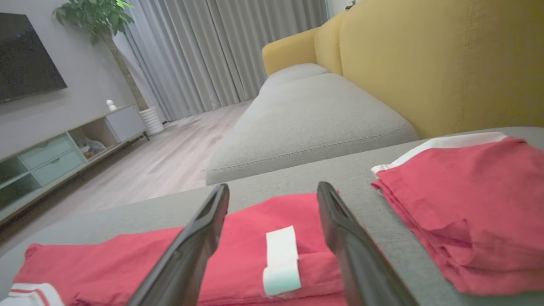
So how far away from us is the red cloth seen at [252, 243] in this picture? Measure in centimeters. 19.9
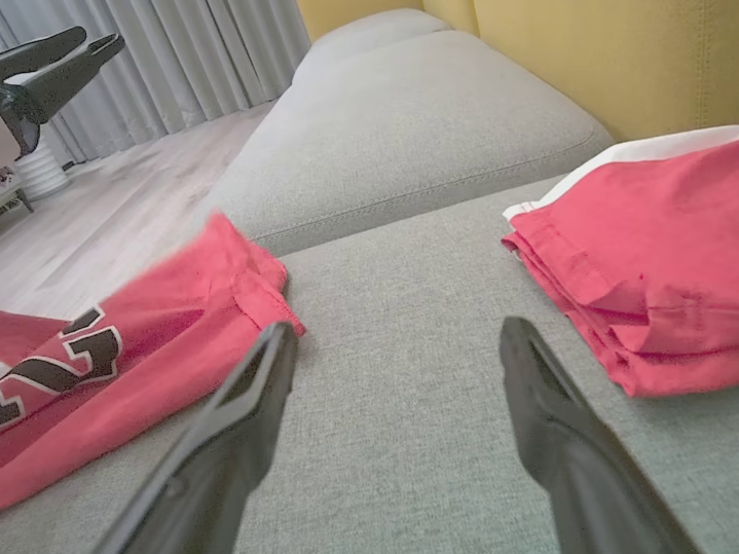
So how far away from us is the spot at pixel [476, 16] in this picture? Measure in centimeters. 147.2
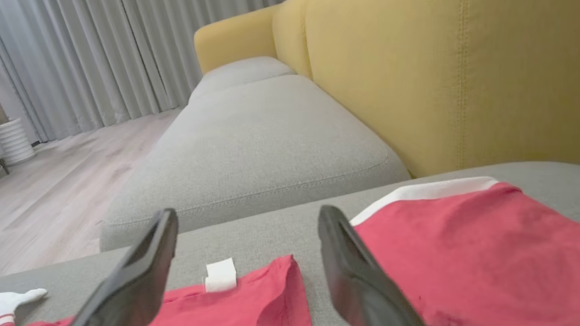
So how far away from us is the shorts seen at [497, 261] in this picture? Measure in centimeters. 22.5
